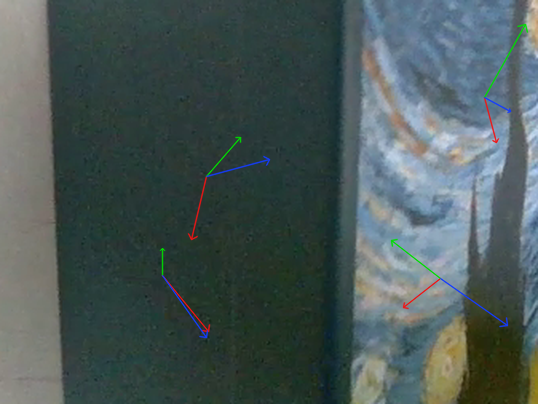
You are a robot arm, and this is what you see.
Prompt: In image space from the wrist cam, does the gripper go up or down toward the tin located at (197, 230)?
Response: Up, as the camera sees it.

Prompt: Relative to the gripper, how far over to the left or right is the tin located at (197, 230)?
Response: It's 0.4 cm left.

